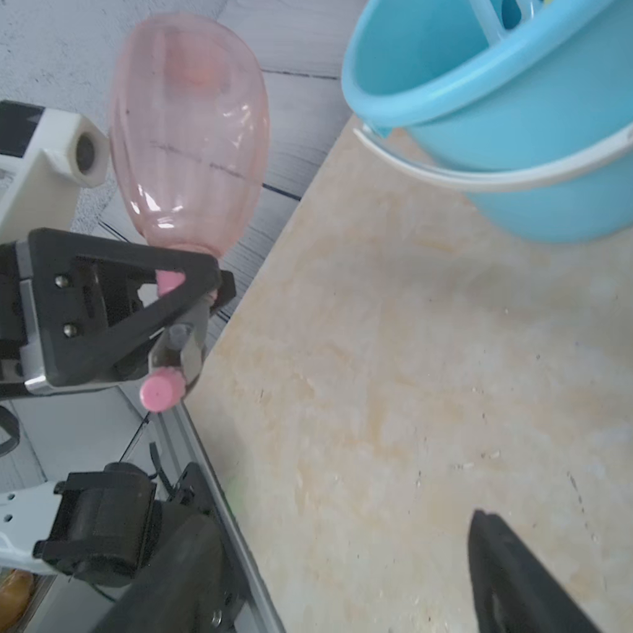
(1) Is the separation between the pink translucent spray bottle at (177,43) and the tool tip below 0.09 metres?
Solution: no
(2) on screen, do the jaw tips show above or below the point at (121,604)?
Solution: above
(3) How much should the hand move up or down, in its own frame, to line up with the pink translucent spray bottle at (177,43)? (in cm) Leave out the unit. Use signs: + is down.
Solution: -9.5
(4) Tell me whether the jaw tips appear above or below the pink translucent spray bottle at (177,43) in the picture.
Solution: below
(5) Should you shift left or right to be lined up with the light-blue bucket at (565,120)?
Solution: right
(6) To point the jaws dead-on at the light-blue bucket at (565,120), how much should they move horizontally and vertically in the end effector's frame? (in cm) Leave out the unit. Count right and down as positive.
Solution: (10.4, -6.4)
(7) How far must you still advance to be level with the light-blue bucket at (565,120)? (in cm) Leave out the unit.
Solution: 14.9
